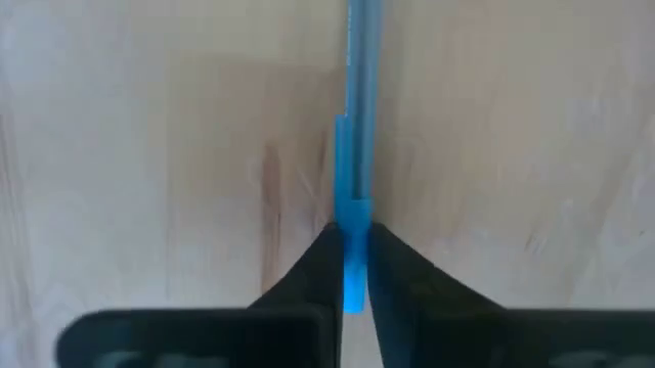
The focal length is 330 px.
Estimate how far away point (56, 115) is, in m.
0.092
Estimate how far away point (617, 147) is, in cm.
9.3
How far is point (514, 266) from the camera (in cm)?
10.5
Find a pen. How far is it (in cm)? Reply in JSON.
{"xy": [360, 93], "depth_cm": 9.0}
